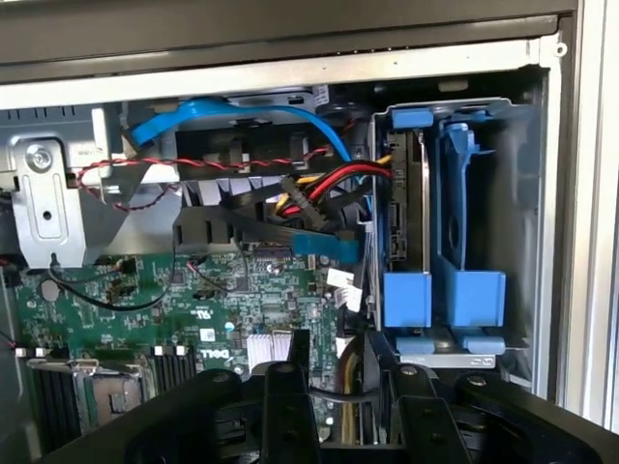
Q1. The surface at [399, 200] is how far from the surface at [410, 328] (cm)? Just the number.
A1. 6.2

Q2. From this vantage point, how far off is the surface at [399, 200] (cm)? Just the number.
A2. 17.4

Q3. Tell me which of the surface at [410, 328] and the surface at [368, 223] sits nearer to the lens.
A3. surface at [410, 328]

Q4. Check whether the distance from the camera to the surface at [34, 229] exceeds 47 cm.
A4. no

